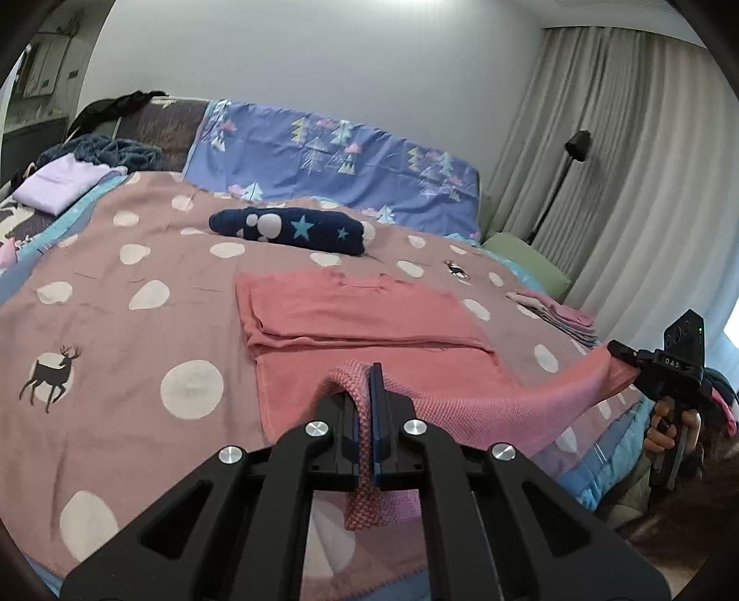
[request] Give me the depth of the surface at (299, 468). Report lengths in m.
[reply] ~0.062 m
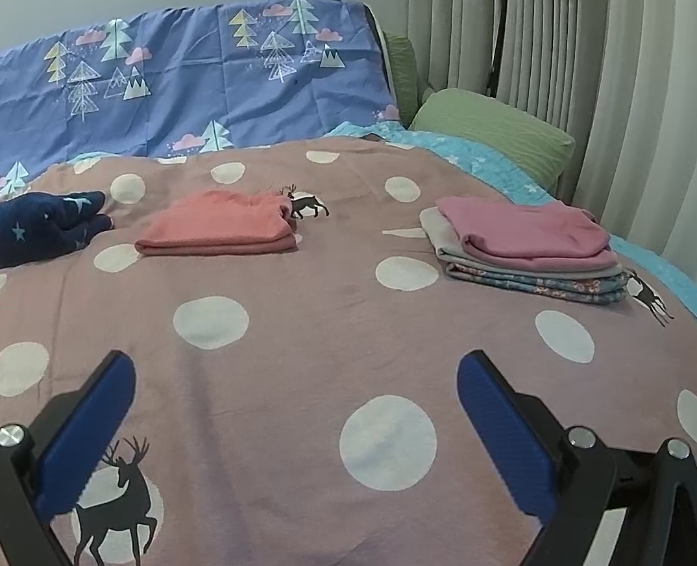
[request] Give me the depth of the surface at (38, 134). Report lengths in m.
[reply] ~0.815 m
